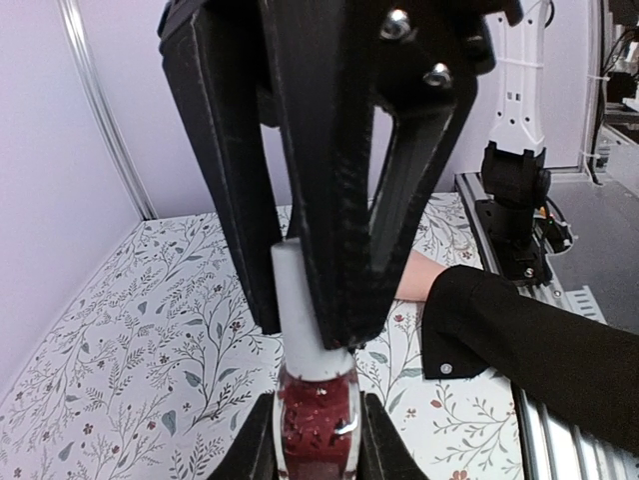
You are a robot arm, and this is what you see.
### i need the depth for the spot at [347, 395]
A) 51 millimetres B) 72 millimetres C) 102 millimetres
B

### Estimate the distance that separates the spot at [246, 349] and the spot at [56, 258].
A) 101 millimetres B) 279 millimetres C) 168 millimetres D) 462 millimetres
D

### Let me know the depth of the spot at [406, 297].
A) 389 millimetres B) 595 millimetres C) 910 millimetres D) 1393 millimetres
A

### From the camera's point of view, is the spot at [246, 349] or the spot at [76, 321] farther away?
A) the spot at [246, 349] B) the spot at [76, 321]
B

